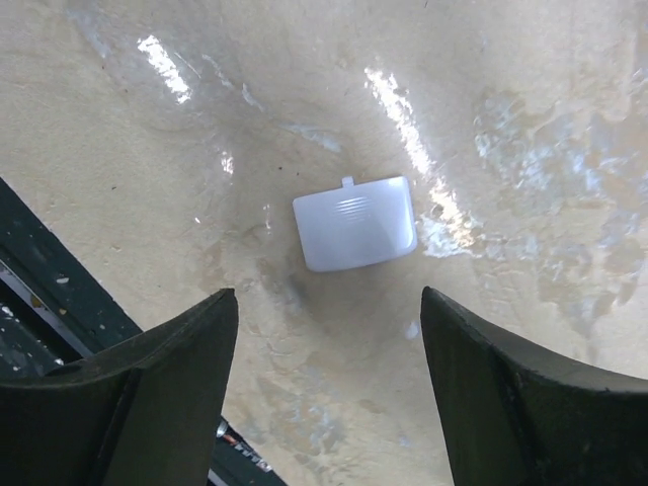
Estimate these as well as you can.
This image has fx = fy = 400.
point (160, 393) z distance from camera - 0.081 metres
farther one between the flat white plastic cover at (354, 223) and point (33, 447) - the flat white plastic cover at (354, 223)
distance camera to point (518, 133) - 0.163 metres
